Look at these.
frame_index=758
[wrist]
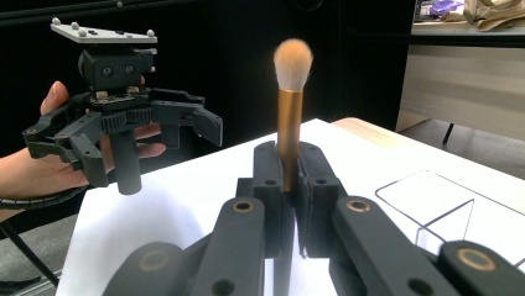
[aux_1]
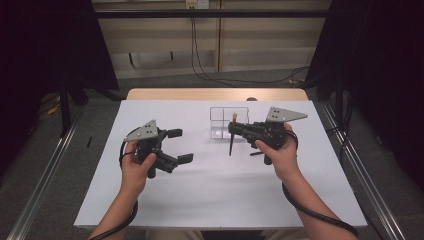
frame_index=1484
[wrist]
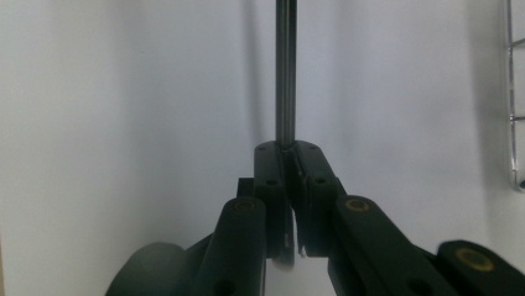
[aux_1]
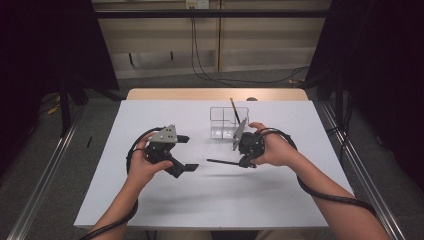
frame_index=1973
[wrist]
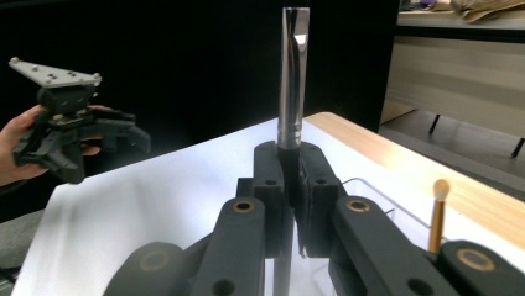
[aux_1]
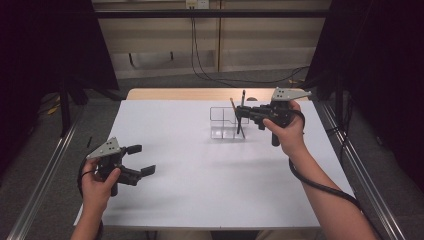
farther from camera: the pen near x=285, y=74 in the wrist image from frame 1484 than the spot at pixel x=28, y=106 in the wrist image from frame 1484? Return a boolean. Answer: false
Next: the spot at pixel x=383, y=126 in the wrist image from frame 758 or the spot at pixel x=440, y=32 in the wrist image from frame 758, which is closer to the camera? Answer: the spot at pixel x=440, y=32 in the wrist image from frame 758
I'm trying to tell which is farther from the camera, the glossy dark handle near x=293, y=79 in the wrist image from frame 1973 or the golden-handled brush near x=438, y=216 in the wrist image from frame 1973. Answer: the golden-handled brush
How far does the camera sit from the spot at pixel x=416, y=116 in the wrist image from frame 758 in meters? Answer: 1.88 m
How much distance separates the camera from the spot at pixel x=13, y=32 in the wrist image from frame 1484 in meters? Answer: 0.15 m
